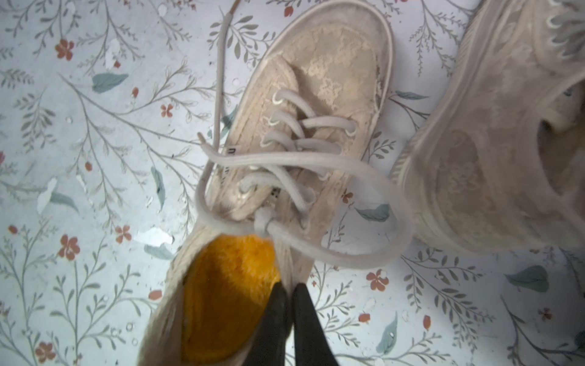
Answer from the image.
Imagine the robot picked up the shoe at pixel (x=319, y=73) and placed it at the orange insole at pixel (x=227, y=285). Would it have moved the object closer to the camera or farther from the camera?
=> Closer.
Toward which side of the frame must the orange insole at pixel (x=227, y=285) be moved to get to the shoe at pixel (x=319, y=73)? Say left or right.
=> Right.
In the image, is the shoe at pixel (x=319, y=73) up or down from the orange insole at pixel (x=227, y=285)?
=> Up.
